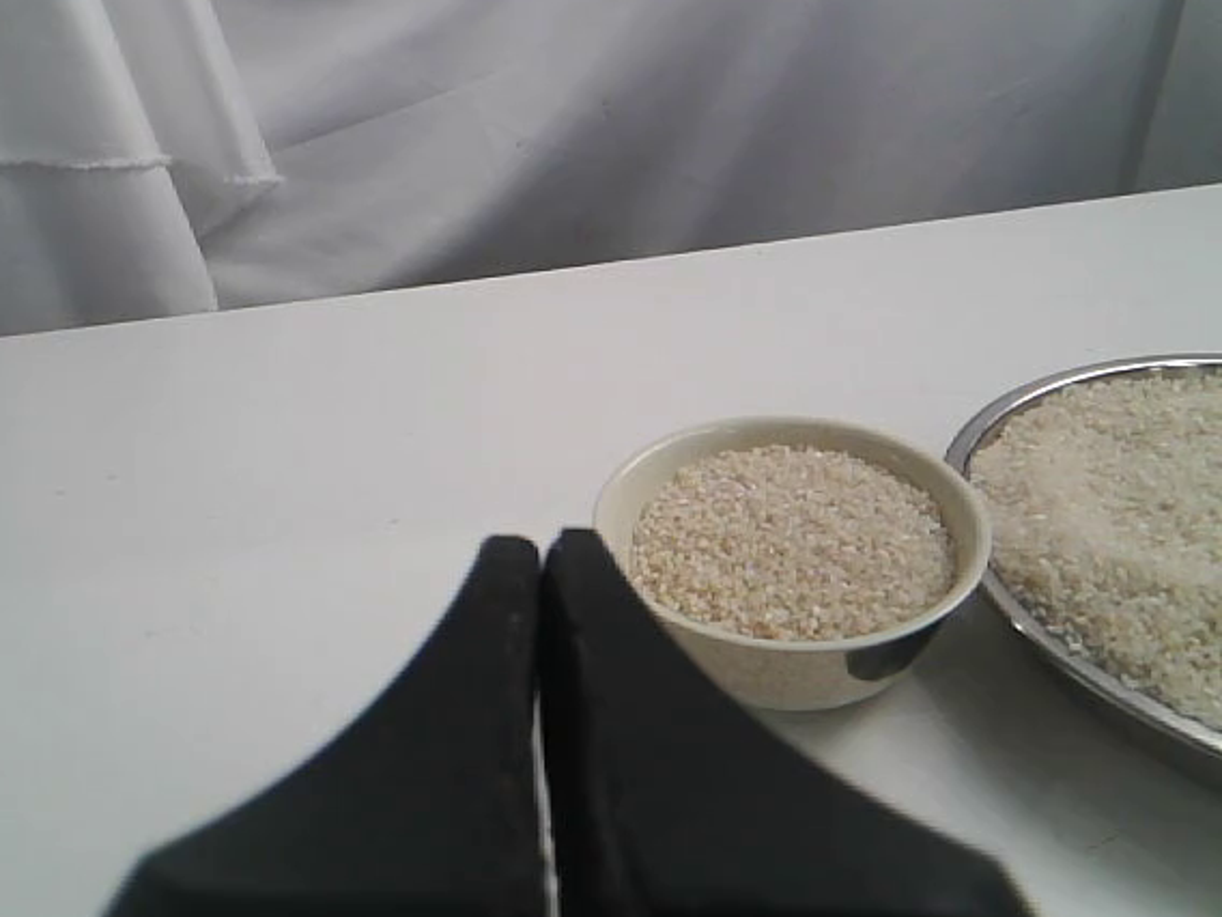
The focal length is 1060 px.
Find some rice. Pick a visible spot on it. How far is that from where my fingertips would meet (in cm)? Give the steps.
Where the fingertips would meet: pixel (544, 650), depth ~ 12.0 cm
Rice: pixel (784, 543), depth ~ 36.4 cm
Forward = object depth - fingertip depth = 36.4 - 12.0 = 24.4 cm
Right of the fingertips ~ 8.6 cm
Down from the fingertips ~ 2.8 cm
Distance = sqrt(forward**2 + right**2 + down**2) = sqrt(24.4**2 + 8.6**2 + 2.8**2) = 26.0 cm
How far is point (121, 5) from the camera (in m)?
0.66
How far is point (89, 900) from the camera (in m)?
0.33
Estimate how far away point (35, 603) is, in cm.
44.5
